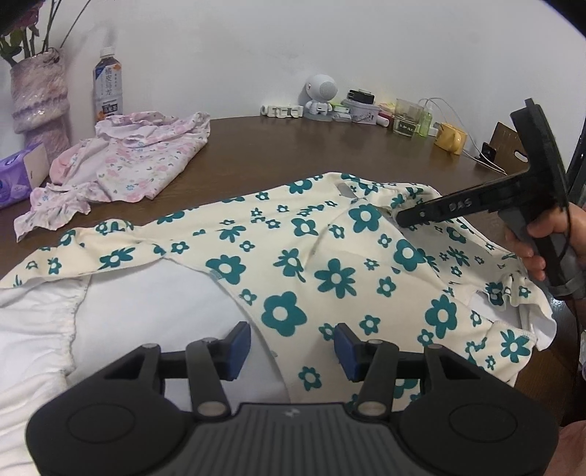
> Say whether the bottle at (108, 87) sits closer to the lens than the surface at (88, 354) does.
No.
> Which is closer: the brown table at (278, 154), the pink floral garment at (135, 164)? Use a full sentence.
Between the pink floral garment at (135, 164) and the brown table at (278, 154), the nearer to the camera turns out to be the pink floral garment.
> How far off is the yellow cup at (450, 137) from whoever took this picture in millimeters? A rough figure will do. Use a full sentence.
Along the camera's viewing axis, the yellow cup at (450, 137) is 638 mm out.
> Can you tell how far the surface at (177, 269) is from the camera in millimeters? A rough figure will do. Use a full sentence.
Looking through the camera, the surface at (177, 269) is about 196 mm away.
> The brown table at (278, 154) and the bottle at (108, 87): distance in millimeters? A rough figure will do. Use a full sentence.
The actual distance between the brown table at (278, 154) and the bottle at (108, 87) is close to 374 mm.
> How far does the camera sit from the robot-shaped speaker at (320, 97) in millimeters? A rough figure will do. Use a full sentence.
Measured from the camera, the robot-shaped speaker at (320, 97) is 620 mm away.
> Measure how far the surface at (177, 269) and the pink floral garment at (135, 164) are from each other. Use millimeters. A rough figure will do. Use a full sentence.
The 3D distance between the surface at (177, 269) and the pink floral garment at (135, 164) comes to 203 mm.
> Quick sanity check: the surface at (338, 201) more than 600 mm out from the camera?
No.
